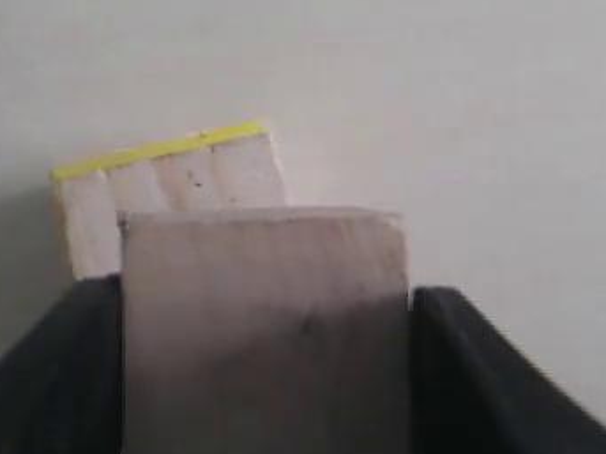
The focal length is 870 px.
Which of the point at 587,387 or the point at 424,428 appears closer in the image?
the point at 424,428

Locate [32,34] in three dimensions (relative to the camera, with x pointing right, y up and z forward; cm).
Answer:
(-11.7, 8.3, 36.7)

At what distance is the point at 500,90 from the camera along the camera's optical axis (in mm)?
402

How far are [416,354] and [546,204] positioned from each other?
30.2 centimetres

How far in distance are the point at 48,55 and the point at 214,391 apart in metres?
0.31

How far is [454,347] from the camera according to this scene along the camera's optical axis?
0.10 meters

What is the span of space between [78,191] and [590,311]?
0.935 ft

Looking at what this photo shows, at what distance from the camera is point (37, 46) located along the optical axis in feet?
1.20

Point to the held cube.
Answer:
(265, 370)

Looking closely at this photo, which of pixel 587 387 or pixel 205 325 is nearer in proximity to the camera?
pixel 205 325

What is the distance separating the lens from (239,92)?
382 mm

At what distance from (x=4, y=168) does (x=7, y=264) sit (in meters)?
0.04

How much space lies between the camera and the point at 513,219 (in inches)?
15.82

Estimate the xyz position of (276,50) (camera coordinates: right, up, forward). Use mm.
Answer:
(-12, 79, 385)

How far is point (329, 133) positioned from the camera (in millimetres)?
388

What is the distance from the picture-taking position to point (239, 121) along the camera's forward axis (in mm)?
381

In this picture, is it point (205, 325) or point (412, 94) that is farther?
point (412, 94)

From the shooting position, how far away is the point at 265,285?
116 mm
